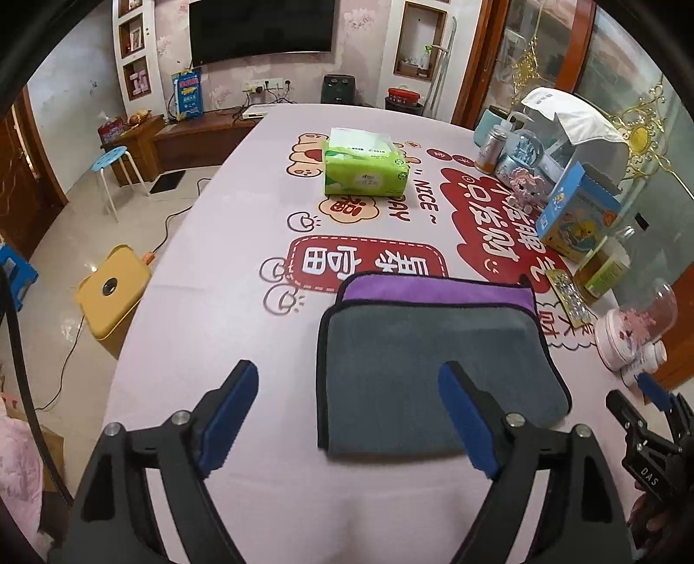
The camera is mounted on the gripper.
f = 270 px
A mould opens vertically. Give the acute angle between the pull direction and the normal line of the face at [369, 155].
10 degrees
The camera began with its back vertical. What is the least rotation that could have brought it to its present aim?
54 degrees
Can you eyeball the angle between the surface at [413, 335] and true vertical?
86 degrees
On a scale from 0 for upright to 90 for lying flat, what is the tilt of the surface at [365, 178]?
2 degrees
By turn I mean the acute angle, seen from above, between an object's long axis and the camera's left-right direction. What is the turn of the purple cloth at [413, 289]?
2 degrees
